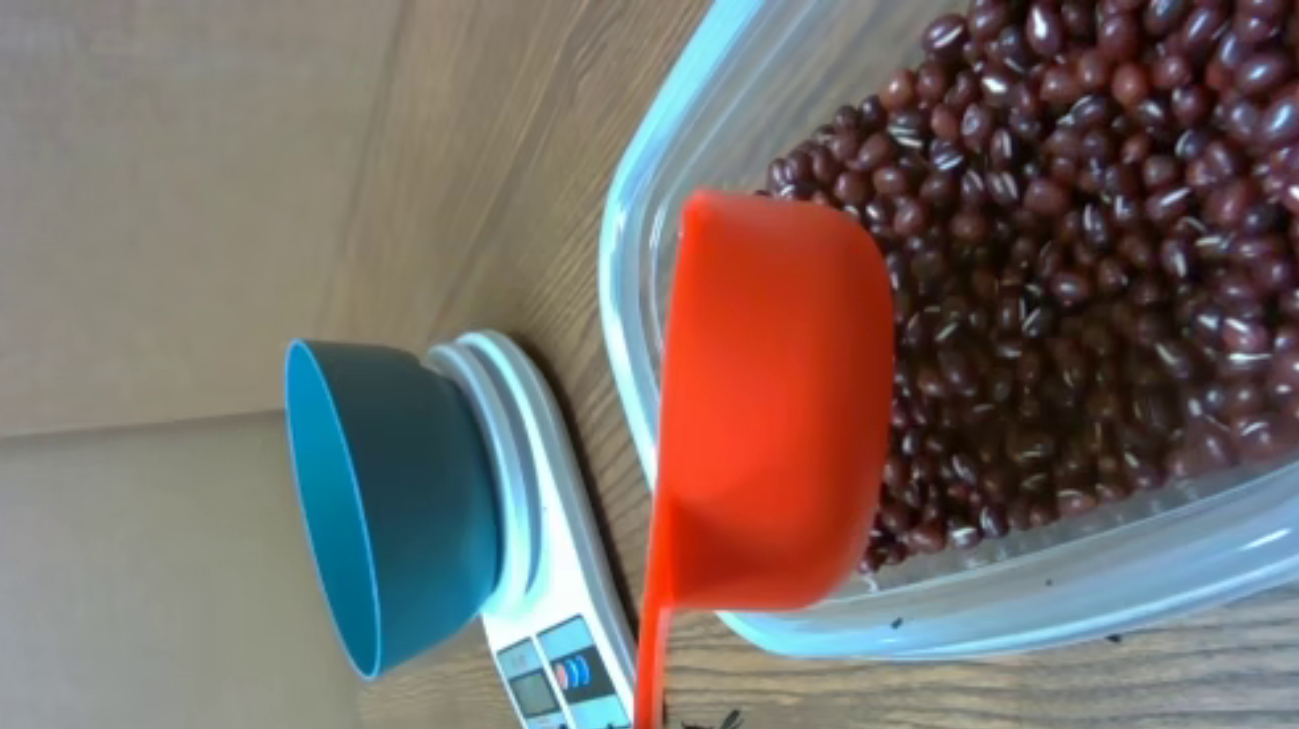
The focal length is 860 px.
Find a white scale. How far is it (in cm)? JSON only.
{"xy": [555, 622], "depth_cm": 40.8}
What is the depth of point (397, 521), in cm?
35.0
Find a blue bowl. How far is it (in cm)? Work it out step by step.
Position in the image: (384, 437)
Edges: (362, 347), (432, 645)
Span in the image = √((432 − 362)² + (645 − 347)²) = 306 px
Real span ≈ 13.8 cm
Distance from the camera = focal length × real span ÷ span in the image = 860 × 13.8 ÷ 306 = 38.8 cm
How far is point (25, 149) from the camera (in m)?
0.535
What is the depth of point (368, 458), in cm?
34.5
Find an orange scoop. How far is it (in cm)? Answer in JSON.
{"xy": [777, 347], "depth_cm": 9.9}
